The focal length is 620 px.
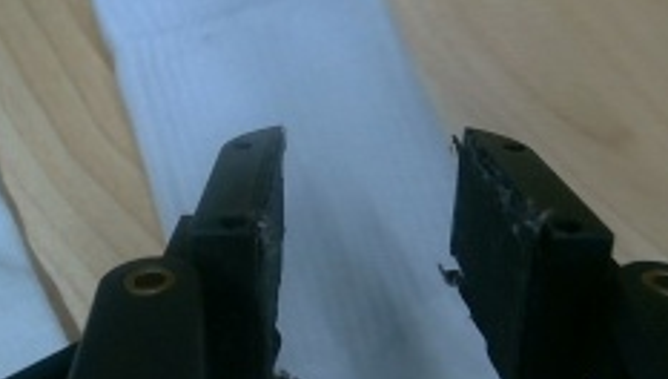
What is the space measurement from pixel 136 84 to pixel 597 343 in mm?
115

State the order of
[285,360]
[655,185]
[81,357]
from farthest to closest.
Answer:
1. [655,185]
2. [285,360]
3. [81,357]

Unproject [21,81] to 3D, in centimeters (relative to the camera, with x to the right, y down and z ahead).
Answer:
(-7.7, -2.7, 14.9)

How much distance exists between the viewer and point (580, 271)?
7.4 centimetres

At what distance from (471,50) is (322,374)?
0.296 feet

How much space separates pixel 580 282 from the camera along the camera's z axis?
7.5cm

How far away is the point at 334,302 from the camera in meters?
0.143

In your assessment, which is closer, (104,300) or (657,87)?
(104,300)

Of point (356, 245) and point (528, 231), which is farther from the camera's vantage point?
point (356, 245)

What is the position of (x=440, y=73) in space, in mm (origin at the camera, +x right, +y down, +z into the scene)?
(27, -30, 162)

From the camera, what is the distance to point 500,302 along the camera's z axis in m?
0.084

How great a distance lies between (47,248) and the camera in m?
0.140

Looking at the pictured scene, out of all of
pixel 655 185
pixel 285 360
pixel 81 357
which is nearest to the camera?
pixel 81 357

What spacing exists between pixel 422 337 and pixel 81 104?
0.322 ft

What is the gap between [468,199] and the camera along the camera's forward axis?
9.7 cm

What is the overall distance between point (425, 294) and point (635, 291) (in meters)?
0.077

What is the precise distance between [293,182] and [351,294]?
0.096ft

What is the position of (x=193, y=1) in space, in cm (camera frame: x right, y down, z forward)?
(-3.5, -4.7, 15.1)

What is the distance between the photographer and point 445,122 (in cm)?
15.8

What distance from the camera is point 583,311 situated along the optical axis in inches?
2.99

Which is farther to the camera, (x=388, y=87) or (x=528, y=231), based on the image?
(x=388, y=87)

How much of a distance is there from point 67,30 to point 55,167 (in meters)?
0.037

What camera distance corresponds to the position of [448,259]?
0.147 m
